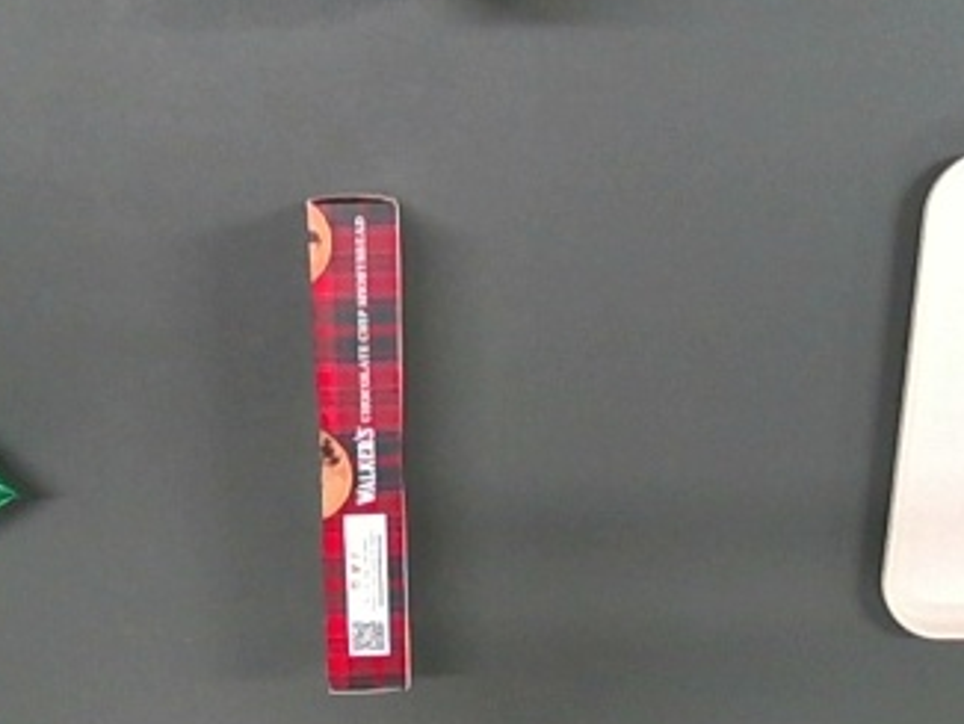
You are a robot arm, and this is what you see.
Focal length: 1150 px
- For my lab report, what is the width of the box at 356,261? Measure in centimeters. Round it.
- Roughly 4 centimeters.
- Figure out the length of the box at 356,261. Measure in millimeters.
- Roughly 225 millimeters.
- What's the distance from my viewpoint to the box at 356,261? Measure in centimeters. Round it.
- Roughly 49 centimeters.
